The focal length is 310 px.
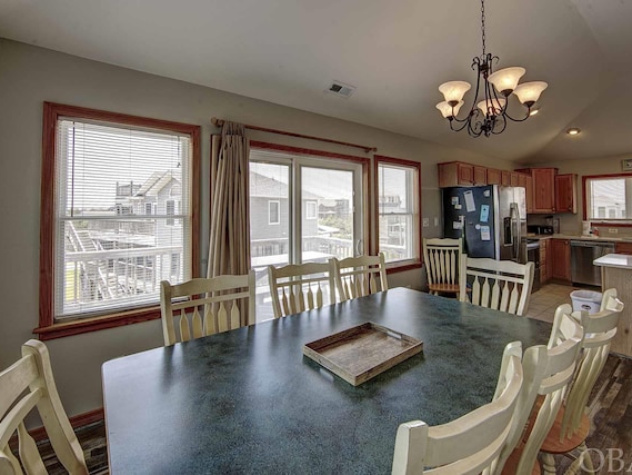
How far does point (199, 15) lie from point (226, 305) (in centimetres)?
209

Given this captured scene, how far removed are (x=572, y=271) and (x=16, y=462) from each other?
7.38 metres

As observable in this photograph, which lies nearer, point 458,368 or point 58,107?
point 458,368

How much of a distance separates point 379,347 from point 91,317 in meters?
2.00

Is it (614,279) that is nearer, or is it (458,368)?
(458,368)

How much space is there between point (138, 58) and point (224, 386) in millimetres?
2306

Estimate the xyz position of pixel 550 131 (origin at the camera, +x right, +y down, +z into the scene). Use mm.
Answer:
(4036, -1812, 5208)

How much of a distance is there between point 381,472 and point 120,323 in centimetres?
216

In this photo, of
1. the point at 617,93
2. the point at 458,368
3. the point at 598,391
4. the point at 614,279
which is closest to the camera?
the point at 458,368

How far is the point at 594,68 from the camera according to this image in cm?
373

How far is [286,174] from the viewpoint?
3.13 m

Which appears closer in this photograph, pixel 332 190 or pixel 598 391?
pixel 598 391

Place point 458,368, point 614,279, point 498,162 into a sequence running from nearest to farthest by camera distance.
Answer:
point 458,368
point 614,279
point 498,162

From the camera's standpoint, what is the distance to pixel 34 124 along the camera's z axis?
1.97 metres

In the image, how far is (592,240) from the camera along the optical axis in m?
5.37

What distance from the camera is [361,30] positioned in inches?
96.4

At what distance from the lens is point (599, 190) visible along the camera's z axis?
19.3 ft

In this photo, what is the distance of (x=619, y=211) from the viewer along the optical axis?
5.67 m

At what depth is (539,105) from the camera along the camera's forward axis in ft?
14.0

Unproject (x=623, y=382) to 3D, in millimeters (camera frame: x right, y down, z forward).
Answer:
(2504, 1175, 2446)

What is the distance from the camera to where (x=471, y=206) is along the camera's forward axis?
14.4 feet

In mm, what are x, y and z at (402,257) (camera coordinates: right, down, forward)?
(1210, 280, 4260)

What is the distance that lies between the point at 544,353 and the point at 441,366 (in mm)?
535
